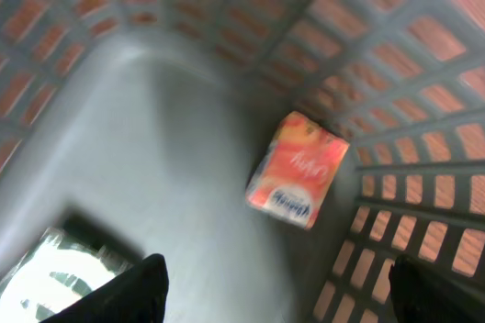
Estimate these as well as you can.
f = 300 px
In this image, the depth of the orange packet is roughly 22 centimeters.
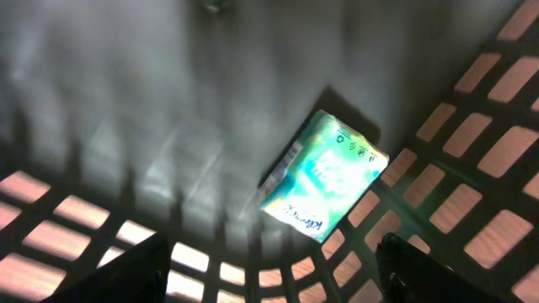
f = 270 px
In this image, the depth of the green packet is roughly 16 centimeters.
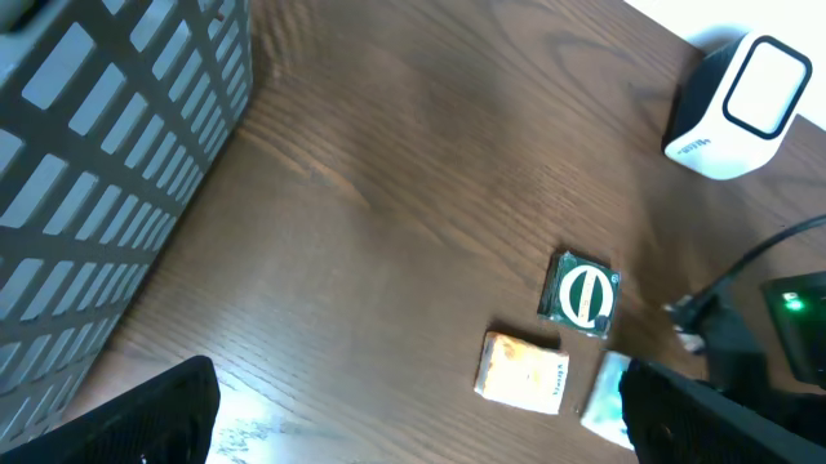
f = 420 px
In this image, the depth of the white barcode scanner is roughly 40 centimeters.
